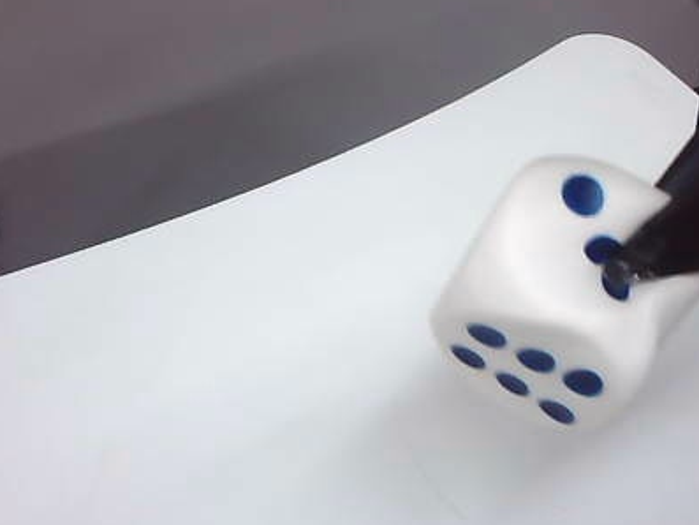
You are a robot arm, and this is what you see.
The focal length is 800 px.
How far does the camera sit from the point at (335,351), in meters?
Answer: Its depth is about 0.438 meters.
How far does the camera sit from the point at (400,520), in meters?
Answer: Its depth is about 0.383 meters.
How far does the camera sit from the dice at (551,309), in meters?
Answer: Its depth is about 0.268 meters.
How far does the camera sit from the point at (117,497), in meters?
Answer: Its depth is about 0.375 meters.
